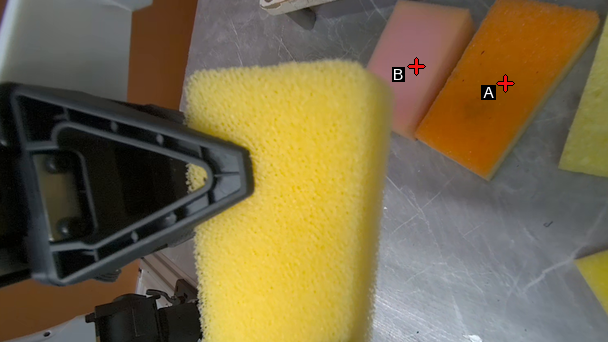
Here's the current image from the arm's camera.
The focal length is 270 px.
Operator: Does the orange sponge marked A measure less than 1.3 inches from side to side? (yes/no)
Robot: No
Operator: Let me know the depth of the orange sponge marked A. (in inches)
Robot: 7.9 inches
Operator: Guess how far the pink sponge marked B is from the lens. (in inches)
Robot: 9.2 inches
